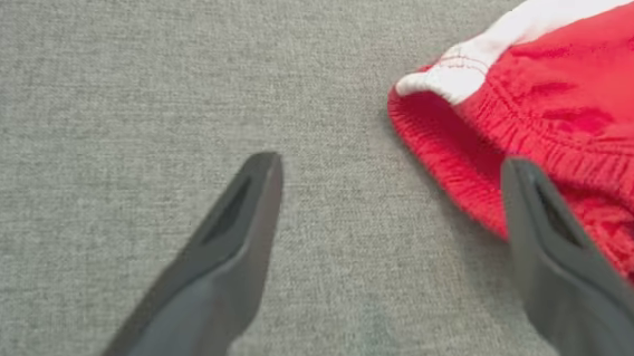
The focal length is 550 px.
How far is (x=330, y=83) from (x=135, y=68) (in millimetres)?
61

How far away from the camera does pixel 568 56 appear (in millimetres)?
180

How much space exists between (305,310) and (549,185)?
7.8 cm

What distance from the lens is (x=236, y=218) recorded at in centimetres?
8.9

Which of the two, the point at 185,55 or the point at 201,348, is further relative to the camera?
the point at 185,55

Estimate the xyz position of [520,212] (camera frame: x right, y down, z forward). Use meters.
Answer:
(0.033, 0.006, 0.087)

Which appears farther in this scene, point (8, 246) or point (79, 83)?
point (79, 83)

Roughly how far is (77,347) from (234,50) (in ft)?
0.321

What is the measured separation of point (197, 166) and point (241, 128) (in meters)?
0.018

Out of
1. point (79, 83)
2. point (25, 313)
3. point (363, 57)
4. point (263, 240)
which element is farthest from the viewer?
point (363, 57)

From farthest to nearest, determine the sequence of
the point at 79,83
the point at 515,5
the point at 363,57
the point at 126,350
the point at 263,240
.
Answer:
the point at 515,5 > the point at 363,57 > the point at 79,83 > the point at 263,240 > the point at 126,350

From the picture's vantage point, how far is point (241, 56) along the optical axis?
0.585ft

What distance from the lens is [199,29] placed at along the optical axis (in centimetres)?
18.0

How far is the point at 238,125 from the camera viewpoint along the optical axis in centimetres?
16.5

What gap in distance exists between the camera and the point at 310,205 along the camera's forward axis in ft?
0.517

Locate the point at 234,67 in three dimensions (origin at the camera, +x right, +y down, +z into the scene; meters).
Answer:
(-0.026, -0.036, 0.175)

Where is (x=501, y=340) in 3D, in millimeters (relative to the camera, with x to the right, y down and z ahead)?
(52, 46, 151)

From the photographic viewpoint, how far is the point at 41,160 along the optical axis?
0.149 meters

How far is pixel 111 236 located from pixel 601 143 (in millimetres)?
134

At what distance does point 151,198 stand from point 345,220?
53 mm

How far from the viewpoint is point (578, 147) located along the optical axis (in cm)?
14.5

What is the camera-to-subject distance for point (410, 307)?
0.150 metres

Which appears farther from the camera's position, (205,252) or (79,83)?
(79,83)
